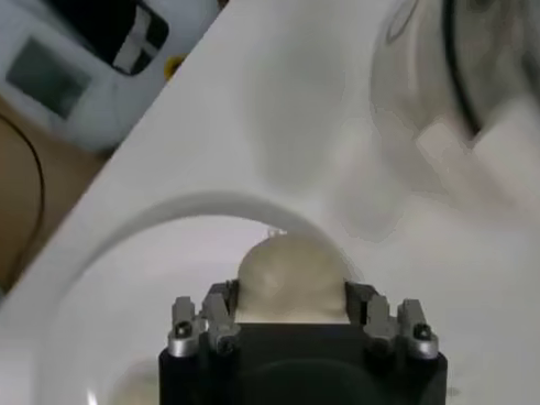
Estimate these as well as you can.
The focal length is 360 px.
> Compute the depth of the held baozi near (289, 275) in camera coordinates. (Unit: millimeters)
230mm
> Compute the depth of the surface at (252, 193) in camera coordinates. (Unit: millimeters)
383mm
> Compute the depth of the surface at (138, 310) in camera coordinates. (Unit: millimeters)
350mm
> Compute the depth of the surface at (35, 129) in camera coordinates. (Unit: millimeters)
1022mm
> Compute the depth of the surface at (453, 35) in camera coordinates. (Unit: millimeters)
254mm
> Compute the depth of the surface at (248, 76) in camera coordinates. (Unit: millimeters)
389mm
